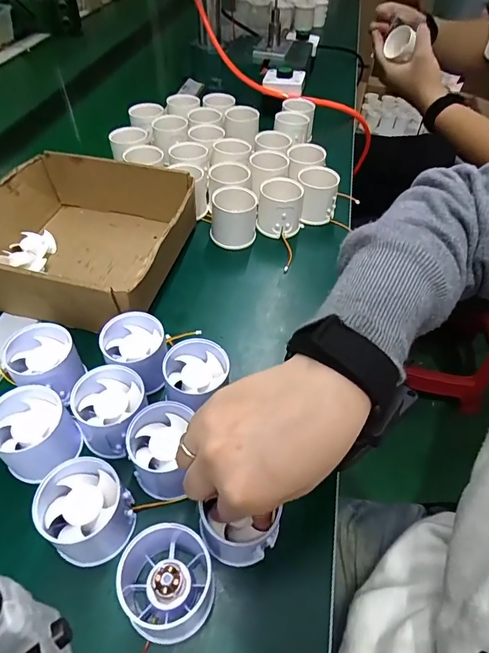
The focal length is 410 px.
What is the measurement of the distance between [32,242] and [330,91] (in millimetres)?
876

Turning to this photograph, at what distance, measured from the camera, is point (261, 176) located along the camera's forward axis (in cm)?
52.9

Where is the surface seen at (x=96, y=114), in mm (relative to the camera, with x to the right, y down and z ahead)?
(-479, -684, 1334)

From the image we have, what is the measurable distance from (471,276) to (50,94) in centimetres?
129.9

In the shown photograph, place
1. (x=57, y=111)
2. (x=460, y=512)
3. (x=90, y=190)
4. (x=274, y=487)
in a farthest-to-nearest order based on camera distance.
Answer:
(x=57, y=111) > (x=90, y=190) > (x=460, y=512) > (x=274, y=487)

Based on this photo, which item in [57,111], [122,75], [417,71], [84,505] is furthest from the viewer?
[122,75]

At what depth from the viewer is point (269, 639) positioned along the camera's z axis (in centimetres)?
26.1

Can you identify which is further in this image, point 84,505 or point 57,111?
point 57,111

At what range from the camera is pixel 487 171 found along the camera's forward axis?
294 mm

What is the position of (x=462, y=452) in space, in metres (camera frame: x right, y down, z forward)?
(0.668, 0.387, 1.267)

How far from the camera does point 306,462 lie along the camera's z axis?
0.661ft

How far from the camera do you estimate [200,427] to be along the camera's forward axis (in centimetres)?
21.9

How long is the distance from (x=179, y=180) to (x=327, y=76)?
2.334 feet

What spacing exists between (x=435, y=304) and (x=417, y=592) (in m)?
0.270

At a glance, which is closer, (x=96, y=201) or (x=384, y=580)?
(x=384, y=580)

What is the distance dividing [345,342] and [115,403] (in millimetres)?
186

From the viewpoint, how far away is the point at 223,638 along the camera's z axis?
0.258 m

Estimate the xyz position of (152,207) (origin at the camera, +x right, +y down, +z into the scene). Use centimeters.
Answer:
(-11.4, -14.7, 51.3)

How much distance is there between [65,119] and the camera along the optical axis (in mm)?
1248

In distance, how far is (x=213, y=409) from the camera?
223 millimetres

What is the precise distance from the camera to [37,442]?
287 mm

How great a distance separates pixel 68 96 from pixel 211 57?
0.648m

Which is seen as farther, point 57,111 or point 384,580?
point 57,111
